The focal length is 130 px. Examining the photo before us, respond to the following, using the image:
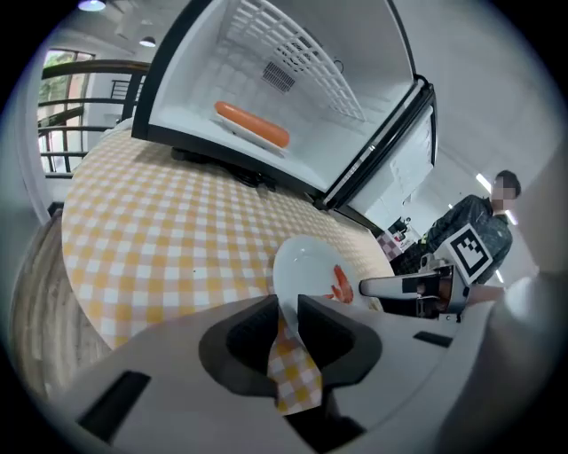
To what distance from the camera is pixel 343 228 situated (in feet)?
1.231

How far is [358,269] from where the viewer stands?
0.250 metres

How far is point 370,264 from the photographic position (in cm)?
31.0

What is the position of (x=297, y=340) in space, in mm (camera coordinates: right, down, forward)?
(11, 98, 96)

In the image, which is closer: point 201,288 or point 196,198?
point 201,288

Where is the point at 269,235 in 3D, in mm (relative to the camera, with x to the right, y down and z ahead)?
(-21, 9, 176)

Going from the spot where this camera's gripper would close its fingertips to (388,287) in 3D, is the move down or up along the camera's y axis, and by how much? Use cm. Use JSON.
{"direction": "down", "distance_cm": 2.4}

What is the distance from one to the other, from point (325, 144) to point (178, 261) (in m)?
0.427

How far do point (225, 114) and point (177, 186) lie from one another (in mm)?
159

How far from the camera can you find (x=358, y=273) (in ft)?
0.787

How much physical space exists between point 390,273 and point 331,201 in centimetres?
32.8

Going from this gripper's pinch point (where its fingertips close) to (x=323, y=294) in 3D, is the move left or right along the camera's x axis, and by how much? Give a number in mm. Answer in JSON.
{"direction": "right", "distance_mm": 38}

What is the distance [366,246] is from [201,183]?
0.463 meters

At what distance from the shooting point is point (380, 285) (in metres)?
0.149

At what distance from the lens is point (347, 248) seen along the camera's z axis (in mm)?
291

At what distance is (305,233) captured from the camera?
23.3cm

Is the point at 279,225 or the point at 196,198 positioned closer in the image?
the point at 196,198

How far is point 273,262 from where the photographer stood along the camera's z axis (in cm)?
14.8

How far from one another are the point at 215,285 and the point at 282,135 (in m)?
0.308

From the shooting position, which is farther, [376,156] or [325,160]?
[325,160]

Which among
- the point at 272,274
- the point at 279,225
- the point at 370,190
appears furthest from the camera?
the point at 370,190

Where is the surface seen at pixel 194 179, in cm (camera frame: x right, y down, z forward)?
(-13.3, -7.2, 16.8)

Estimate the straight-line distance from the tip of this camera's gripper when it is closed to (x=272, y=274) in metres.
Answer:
0.027

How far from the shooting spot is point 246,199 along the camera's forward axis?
8.09 inches

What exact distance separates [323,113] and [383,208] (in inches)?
14.54

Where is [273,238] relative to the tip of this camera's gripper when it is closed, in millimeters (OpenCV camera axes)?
(-23, -40, 67)

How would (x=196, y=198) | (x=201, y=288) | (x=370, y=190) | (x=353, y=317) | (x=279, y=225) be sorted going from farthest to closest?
1. (x=370, y=190)
2. (x=279, y=225)
3. (x=196, y=198)
4. (x=201, y=288)
5. (x=353, y=317)
